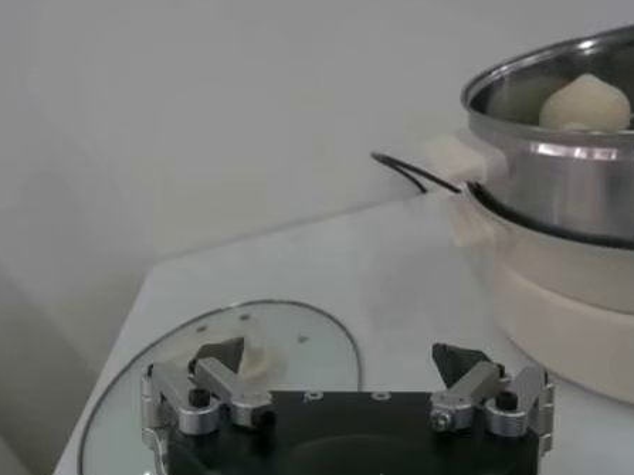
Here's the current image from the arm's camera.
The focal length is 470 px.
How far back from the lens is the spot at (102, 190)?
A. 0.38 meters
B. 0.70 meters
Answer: B. 0.70 meters
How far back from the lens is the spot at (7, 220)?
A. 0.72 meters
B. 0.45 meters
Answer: A. 0.72 meters
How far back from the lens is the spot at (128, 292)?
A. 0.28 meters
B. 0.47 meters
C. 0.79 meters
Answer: C. 0.79 meters
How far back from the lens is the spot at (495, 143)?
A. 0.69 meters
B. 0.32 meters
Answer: B. 0.32 meters
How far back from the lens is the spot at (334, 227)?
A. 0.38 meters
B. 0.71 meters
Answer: B. 0.71 meters
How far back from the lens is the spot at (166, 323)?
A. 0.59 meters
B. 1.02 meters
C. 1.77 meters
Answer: A. 0.59 meters
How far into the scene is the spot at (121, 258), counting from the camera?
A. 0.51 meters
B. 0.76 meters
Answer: B. 0.76 meters
